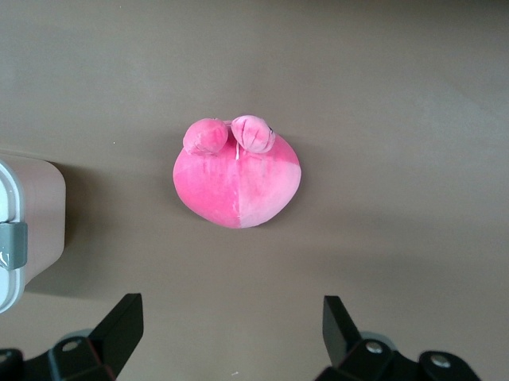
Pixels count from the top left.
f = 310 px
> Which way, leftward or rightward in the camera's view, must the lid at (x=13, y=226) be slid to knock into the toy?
Rightward
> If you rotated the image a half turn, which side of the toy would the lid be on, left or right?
Right
